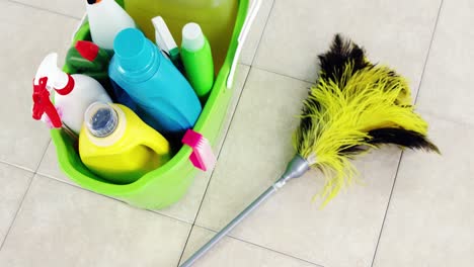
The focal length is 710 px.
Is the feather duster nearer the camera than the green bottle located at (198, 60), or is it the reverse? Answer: It looks like the green bottle is nearer.
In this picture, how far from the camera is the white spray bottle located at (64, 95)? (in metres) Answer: About 1.18 metres from the camera.
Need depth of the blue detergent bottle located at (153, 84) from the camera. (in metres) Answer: The camera is 1.15 metres from the blue detergent bottle located at (153, 84).
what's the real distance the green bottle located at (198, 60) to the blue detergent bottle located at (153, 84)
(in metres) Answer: The distance is about 0.10 metres.
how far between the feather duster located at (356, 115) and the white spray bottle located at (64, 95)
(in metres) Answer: I get 0.61 metres.
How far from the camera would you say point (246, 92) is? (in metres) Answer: Approximately 1.63 metres.
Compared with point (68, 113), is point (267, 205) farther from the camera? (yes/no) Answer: yes
